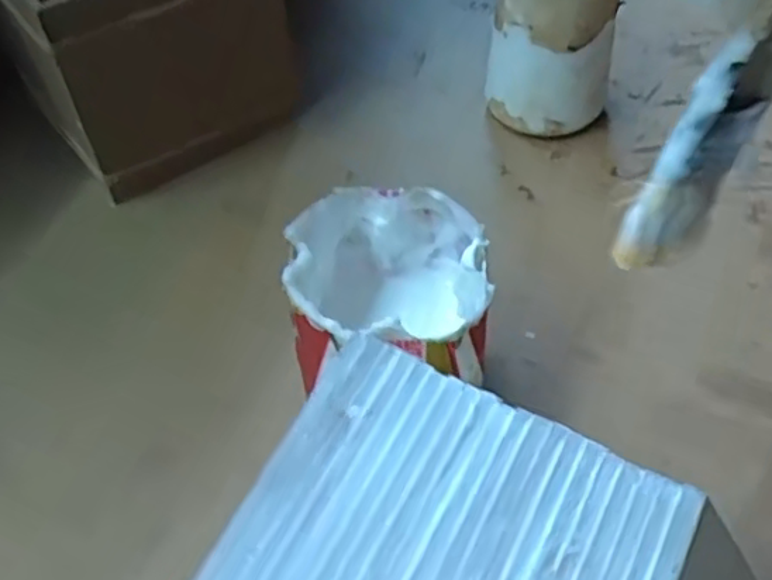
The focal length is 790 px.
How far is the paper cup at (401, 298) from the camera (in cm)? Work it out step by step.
Opposite edges: (282, 287), (494, 287)
True size ~ 7.8 cm
Size in pixels = 494 - 282 = 212 px
Distance = focal length * true size / size in pixels = 790 * 7.8 / 212 = 29.1 cm
